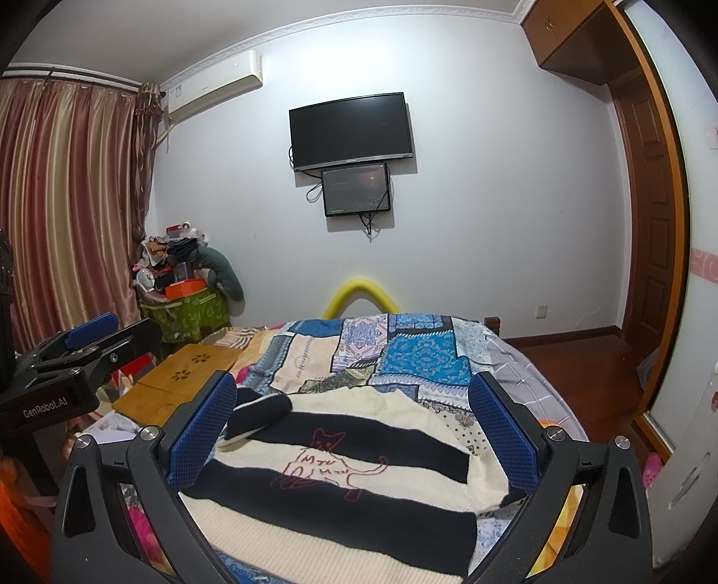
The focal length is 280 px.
So how far is the dark sleeve cuff at [258, 411] from the spot at pixel [291, 138] in meters? Leave out the unit.
1.62
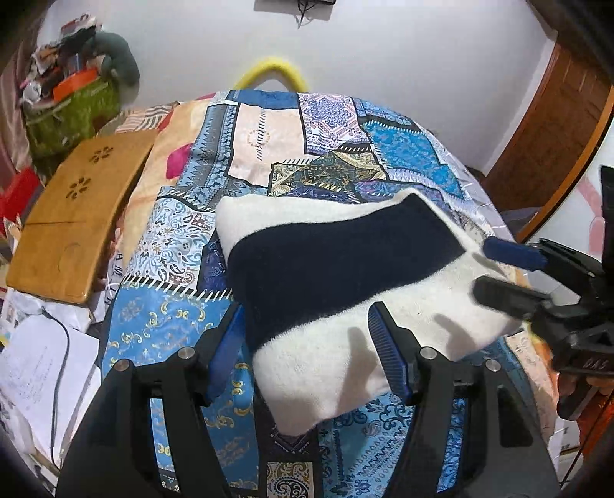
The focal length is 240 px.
So how far is the spot at pixel [387, 154] from the patchwork bedspread at [276, 153] in meters? Leave out the unit.
0.25
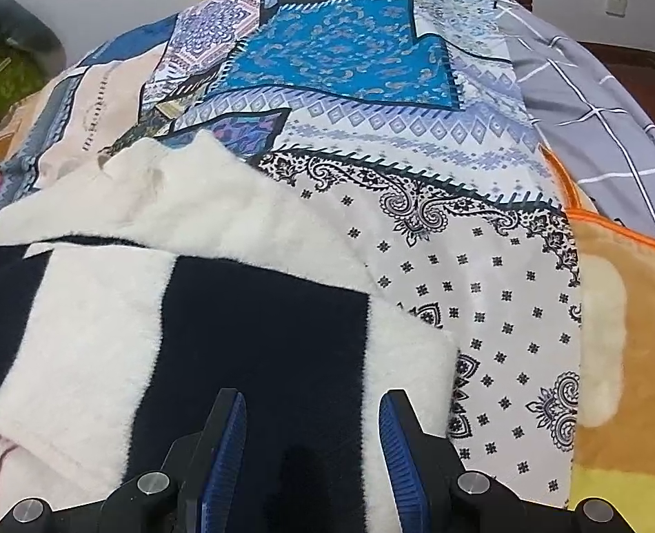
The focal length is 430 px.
So how far is the sweater at [198, 340] from the spot at pixel [192, 250] in meters? Leave out the unit.
0.07
